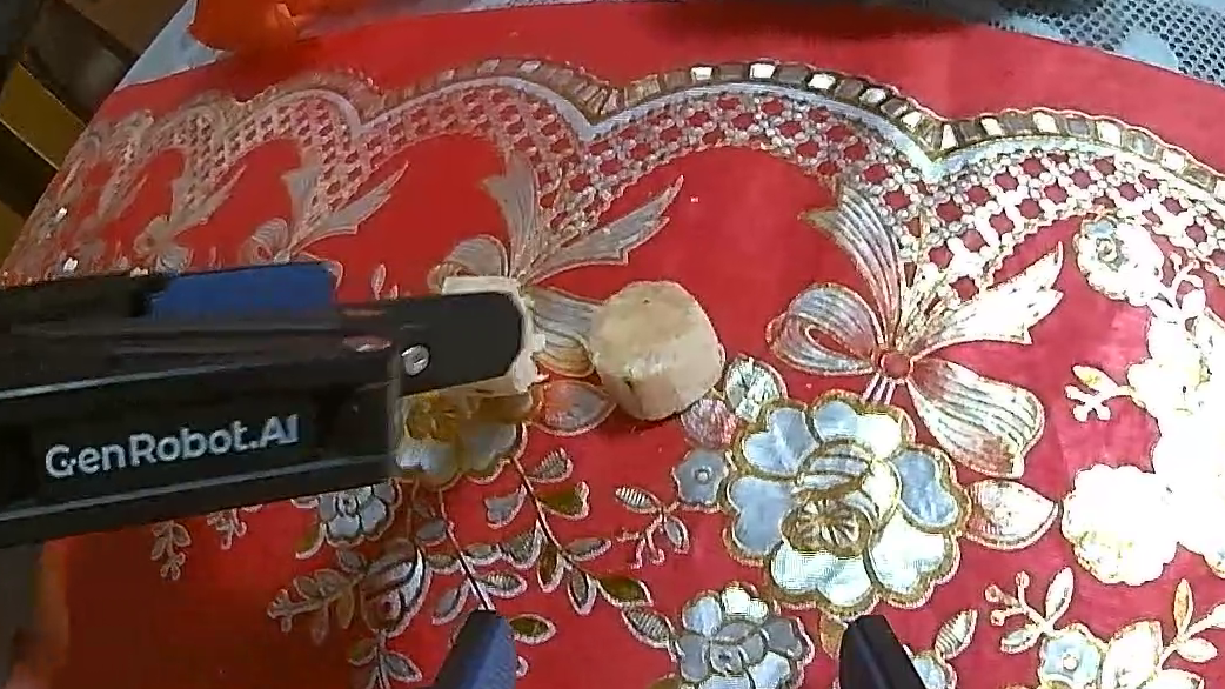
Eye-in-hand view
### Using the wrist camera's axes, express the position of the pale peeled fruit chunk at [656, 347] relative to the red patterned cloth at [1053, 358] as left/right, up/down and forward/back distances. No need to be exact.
9 centimeters left; 0 centimeters up; 1 centimeter forward

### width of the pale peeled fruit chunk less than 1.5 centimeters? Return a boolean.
False

